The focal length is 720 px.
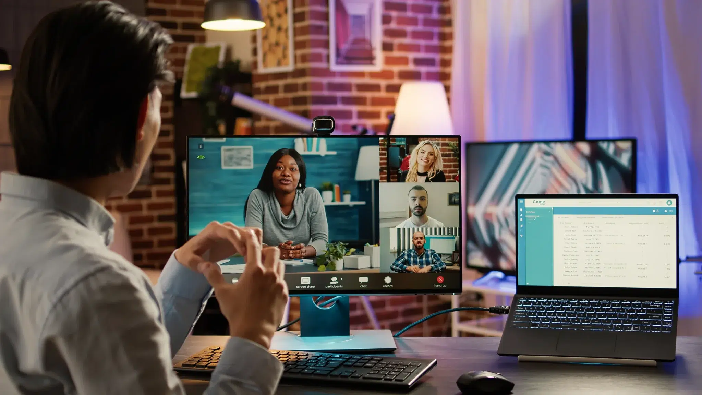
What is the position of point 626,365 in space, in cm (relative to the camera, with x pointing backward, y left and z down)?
(-138, -53, 32)

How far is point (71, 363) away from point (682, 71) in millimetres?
2818

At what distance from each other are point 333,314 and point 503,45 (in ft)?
7.85

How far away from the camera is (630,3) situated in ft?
10.2

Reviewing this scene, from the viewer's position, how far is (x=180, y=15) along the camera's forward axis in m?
4.90

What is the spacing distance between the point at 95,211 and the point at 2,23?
4023 mm

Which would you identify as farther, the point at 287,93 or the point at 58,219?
the point at 287,93

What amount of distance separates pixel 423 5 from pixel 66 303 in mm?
3543

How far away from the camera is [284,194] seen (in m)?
1.56

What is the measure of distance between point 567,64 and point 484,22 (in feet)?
1.79

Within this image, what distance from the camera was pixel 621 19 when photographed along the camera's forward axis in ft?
10.3

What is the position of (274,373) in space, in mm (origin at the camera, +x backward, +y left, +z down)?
(-896, 96, 220)

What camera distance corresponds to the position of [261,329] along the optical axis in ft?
3.04

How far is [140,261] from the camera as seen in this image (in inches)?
192

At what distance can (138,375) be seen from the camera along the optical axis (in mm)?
748

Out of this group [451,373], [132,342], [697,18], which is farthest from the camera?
[697,18]

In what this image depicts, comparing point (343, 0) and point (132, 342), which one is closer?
point (132, 342)

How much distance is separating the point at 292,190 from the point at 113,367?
2.78 feet

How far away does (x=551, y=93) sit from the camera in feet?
11.3

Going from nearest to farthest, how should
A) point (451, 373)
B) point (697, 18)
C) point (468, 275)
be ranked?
point (451, 373) < point (697, 18) < point (468, 275)

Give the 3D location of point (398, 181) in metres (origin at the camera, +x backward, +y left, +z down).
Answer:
(-1.58, -0.11, -0.03)

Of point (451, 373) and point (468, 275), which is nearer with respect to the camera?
point (451, 373)

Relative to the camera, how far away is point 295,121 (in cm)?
372
